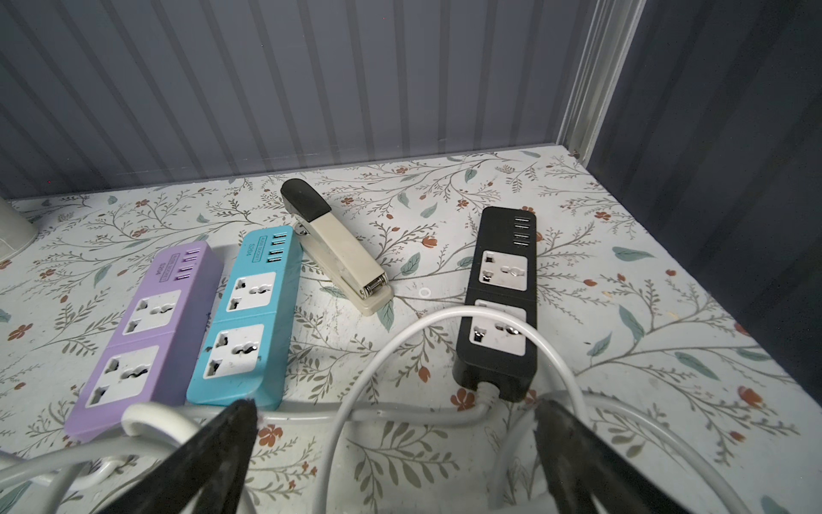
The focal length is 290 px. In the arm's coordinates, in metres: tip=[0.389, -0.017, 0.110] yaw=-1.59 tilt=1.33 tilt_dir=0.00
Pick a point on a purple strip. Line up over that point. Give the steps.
Purple strip: pixel (146, 329)
Where the gripper would land: (411, 496)
Gap right in the image ≈ -0.196 m
Gap up in the image ≈ 0.088 m
Image right, in the arm's axes = (cos(yaw), sin(yaw)) = (cos(-1.59), sin(-1.59)) = (-0.019, -1.000)
Image up, in the arm's axes = (-sin(yaw), cos(yaw)) = (1.000, -0.019)
Move = gap right * image right + gap up * image up = -0.196 * (-0.019, -1.000) + 0.088 * (1.000, -0.019) = (0.092, 0.194) m
New position = tip + move = (0.389, -0.017) + (0.092, 0.194) = (0.481, 0.177) m
Distance to move = sqrt(0.092^2 + 0.194^2) = 0.215 m
Lined up already (within 0.02 m)? 0.215 >= 0.02, so no
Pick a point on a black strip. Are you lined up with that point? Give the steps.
Black strip: pixel (500, 267)
Where the gripper would land: (411, 496)
Gap right in the image ≈ 0.075 m
Gap up in the image ≈ 0.126 m
Image right, in the arm's axes = (cos(yaw), sin(yaw)) = (cos(-1.59), sin(-1.59)) = (-0.019, -1.000)
Image up, in the arm's axes = (-sin(yaw), cos(yaw)) = (1.000, -0.019)
Move = gap right * image right + gap up * image up = 0.075 * (-0.019, -1.000) + 0.126 * (1.000, -0.019) = (0.125, -0.077) m
New position = tip + move = (0.389, -0.017) + (0.125, -0.077) = (0.514, -0.094) m
Distance to move = sqrt(0.125^2 + (-0.077)^2) = 0.147 m
Lined up (within 0.02 m)? 0.147 >= 0.02, so no
